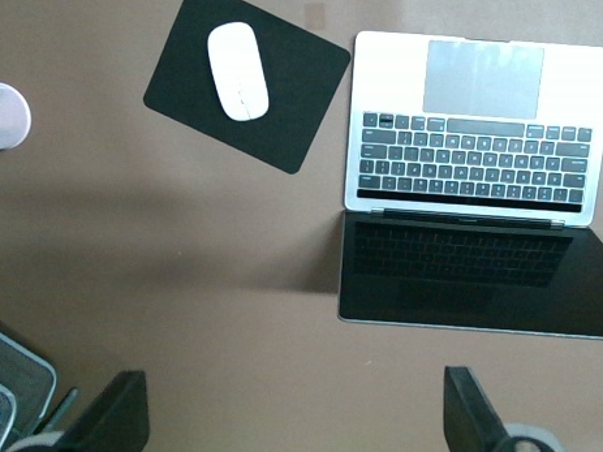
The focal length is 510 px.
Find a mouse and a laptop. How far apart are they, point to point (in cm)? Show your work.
Mouse: at (231, 41), depth ≈ 57.9 cm
Laptop: at (474, 156), depth ≈ 60.4 cm
Offset in the image plane ≈ 31.5 cm
Depth offset = 60.4 - 57.9 = 2.5 cm
Total distance = √(offset in the image plane² + depth offset²) = √(31.5² + 2.5²) = 31.6 cm
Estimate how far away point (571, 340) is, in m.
0.644
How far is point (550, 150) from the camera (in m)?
0.600
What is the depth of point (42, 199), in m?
0.635
